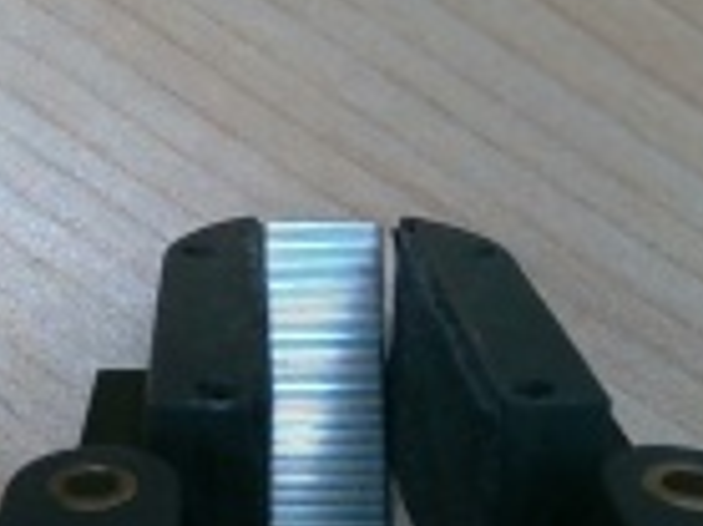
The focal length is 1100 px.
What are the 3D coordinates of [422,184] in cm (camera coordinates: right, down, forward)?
(0.8, -0.9, 12.6)

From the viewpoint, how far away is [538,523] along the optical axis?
7.6cm

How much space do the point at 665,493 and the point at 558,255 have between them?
0.057 m

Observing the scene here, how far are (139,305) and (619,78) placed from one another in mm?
63

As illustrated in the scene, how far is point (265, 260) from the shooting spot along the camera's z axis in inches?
3.71

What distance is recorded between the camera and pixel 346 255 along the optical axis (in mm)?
97

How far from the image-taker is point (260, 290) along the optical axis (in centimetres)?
8.8

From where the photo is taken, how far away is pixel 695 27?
0.453 ft

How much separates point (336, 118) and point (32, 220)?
0.036 meters

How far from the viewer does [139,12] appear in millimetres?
126

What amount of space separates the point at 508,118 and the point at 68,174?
0.167ft

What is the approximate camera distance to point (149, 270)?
0.118 meters

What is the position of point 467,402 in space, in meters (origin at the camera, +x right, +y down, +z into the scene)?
(0.008, 0.010, 0.078)

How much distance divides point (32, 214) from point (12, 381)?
18 mm

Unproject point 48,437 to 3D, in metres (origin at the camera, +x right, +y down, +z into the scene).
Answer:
(-0.031, 0.018, 0.111)

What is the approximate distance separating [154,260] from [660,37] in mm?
67

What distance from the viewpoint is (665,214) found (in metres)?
0.130

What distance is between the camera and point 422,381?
0.090 metres
